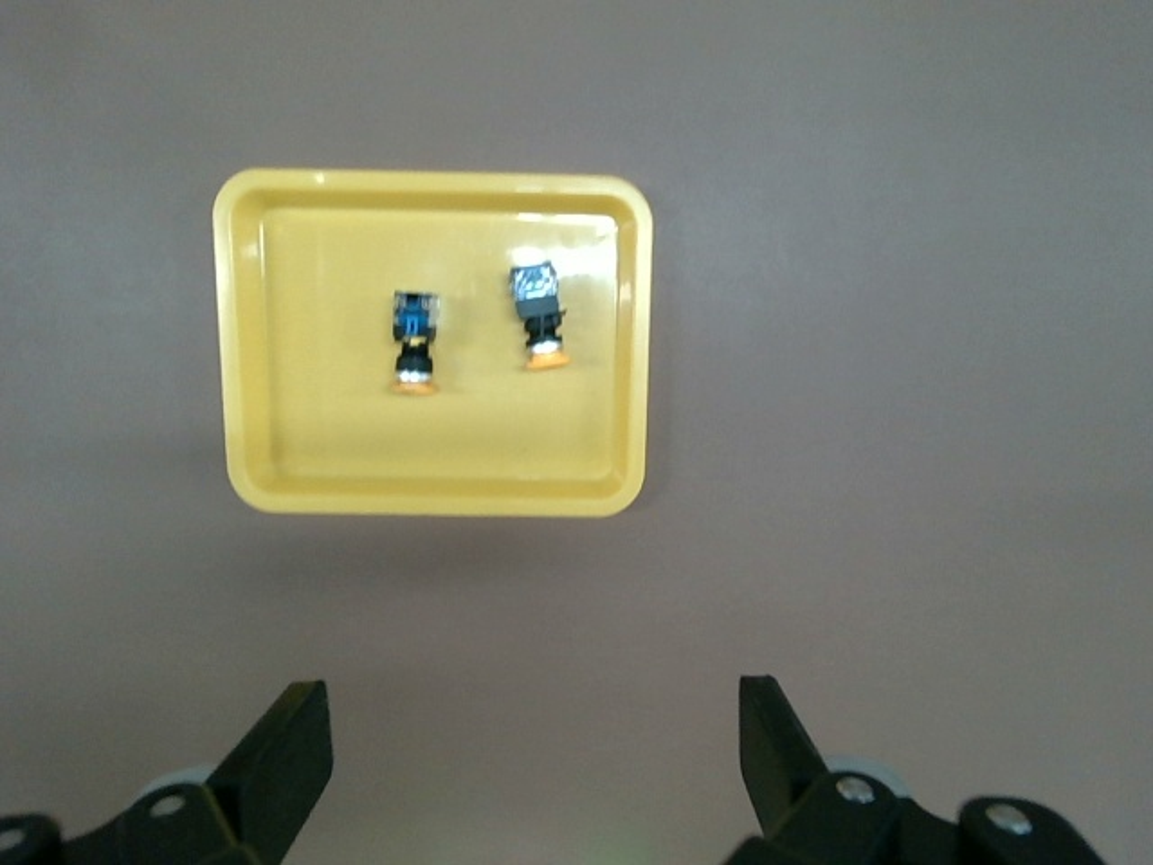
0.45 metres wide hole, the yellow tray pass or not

Yes.

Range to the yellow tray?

0.550 metres or so.

